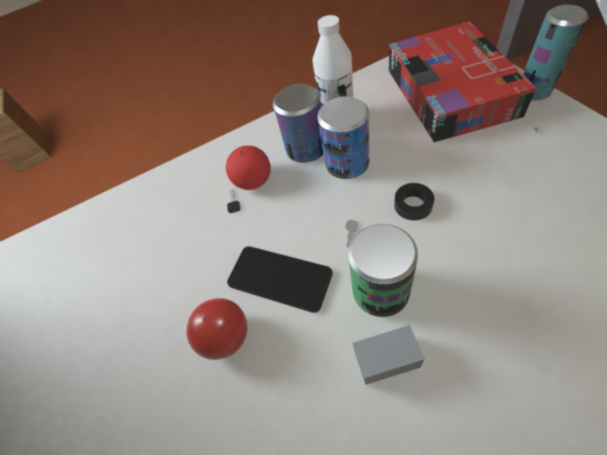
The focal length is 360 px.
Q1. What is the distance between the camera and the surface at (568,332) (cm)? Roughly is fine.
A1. 41 centimeters

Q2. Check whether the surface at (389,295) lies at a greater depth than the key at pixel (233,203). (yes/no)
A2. no

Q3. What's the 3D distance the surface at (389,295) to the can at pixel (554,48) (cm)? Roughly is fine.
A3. 46 centimeters

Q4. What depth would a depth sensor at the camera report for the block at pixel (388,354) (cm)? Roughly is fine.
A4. 39 centimeters

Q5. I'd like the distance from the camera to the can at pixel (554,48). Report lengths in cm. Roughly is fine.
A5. 54 centimeters

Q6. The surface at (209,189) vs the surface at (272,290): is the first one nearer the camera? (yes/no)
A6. no

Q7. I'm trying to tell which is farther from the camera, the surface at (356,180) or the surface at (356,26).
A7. the surface at (356,26)

